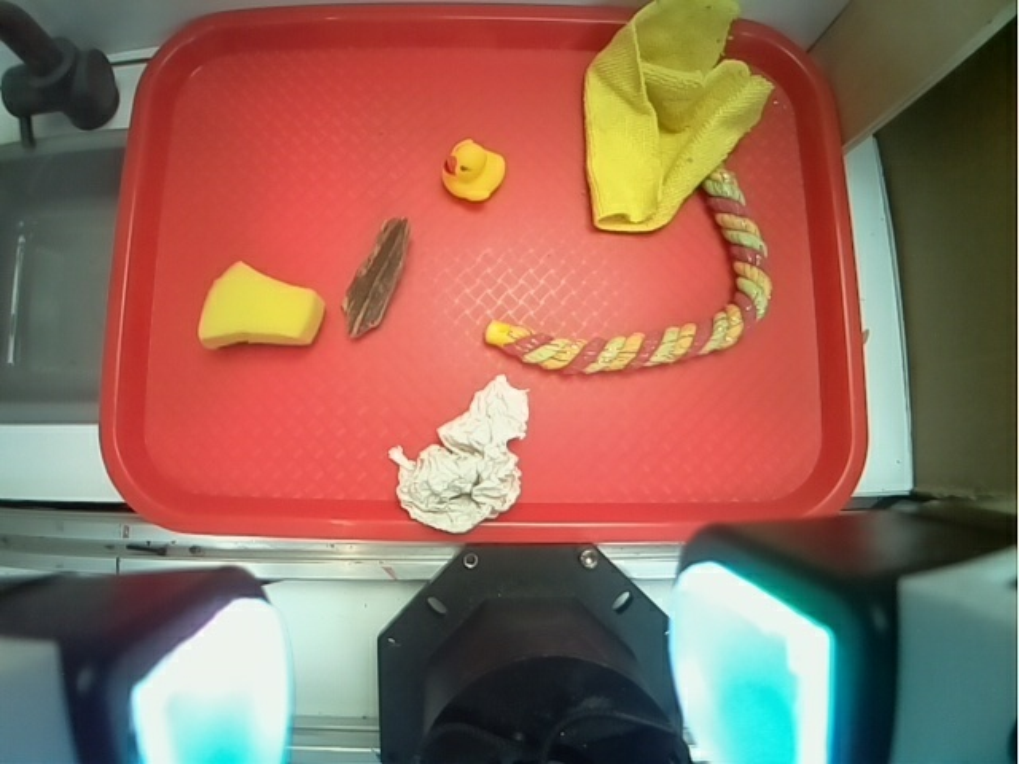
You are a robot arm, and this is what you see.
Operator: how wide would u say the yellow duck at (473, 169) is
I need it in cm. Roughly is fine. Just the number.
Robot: 3
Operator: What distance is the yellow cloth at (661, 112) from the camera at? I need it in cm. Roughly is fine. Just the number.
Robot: 28
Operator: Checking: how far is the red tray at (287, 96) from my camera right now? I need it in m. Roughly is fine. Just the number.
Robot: 0.29
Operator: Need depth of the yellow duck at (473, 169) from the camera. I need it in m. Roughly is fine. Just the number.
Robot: 0.27
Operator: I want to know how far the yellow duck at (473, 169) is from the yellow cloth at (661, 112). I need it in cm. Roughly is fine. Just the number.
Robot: 11
